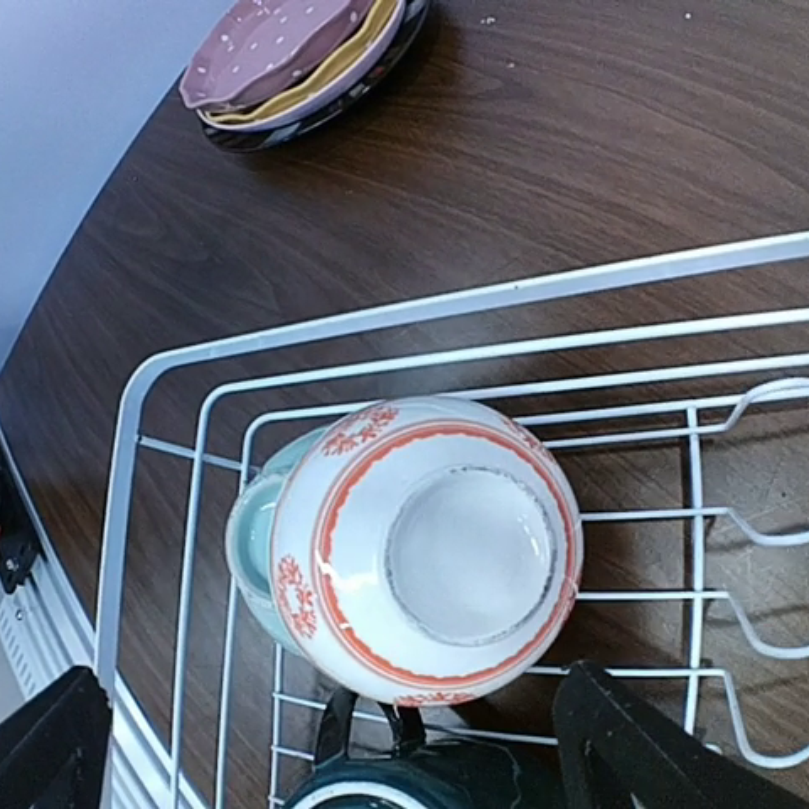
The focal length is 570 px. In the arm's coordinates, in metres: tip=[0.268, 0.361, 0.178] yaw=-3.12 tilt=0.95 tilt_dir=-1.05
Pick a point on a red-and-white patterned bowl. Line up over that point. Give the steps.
Red-and-white patterned bowl: at (425, 546)
Going straight down, the gripper lands at: (472, 668)
Error right in the image ≈ -0.002 m
Error up in the image ≈ 0.034 m
Image right, in the arm's axes = (cos(yaw), sin(yaw)) = (cos(-3.12), sin(-3.12)) = (-1.000, -0.022)
Image up, in the arm's axes = (-sin(yaw), cos(yaw)) = (0.022, -1.000)
Move = error right × image right + error up × image up = -0.002 × (-1.000, -0.022) + 0.034 × (0.022, -1.000) = (0.003, -0.034) m
New position = tip + move = (0.268, 0.361) + (0.003, -0.034) = (0.271, 0.327) m
Length of the move = √(0.003² + (-0.034)²) = 0.034 m
Lined up before moving (within 0.02 m)? 0.034 ≥ 0.02, so no
